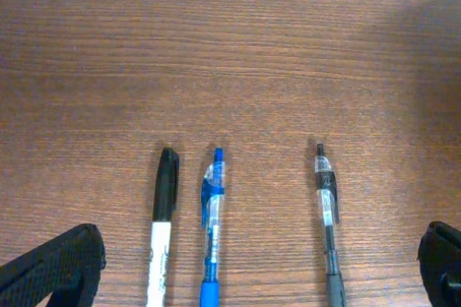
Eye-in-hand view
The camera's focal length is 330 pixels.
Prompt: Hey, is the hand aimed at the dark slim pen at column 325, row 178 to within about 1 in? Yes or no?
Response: No

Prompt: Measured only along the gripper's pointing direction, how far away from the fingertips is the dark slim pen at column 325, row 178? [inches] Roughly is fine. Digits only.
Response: 5

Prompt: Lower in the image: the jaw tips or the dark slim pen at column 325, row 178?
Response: The jaw tips

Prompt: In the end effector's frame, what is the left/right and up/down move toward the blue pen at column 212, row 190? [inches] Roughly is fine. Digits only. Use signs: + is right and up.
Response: (-1, -3)

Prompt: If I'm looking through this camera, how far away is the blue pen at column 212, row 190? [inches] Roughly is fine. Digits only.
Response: 9

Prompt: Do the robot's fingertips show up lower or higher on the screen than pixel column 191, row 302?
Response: Higher

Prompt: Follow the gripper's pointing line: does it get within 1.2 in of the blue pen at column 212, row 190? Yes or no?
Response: No

